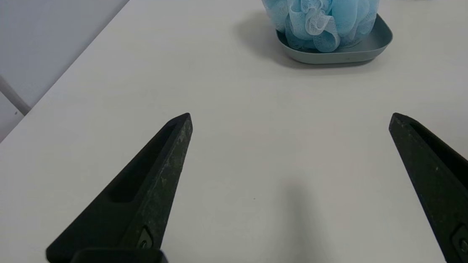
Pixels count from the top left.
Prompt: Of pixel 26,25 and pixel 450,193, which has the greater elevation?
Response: The one that's higher is pixel 450,193.

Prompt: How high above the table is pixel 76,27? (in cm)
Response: Relative to the table, the height of pixel 76,27 is 2.4 cm.

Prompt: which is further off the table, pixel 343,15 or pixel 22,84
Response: Of pixel 343,15 and pixel 22,84, pixel 343,15 is higher.

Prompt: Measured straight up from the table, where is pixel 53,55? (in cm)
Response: Pixel 53,55 is 2.1 cm above the table.

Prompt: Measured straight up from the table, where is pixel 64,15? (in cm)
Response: Measured up from the table, pixel 64,15 is at 4.5 cm.

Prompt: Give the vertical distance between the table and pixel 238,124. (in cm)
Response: Relative to the table, the height of pixel 238,124 is 0.0 cm.

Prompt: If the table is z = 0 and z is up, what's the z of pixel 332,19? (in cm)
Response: Pixel 332,19 is 5.8 cm above the table.

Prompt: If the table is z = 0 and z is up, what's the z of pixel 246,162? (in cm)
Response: Pixel 246,162 is 0.0 cm above the table.

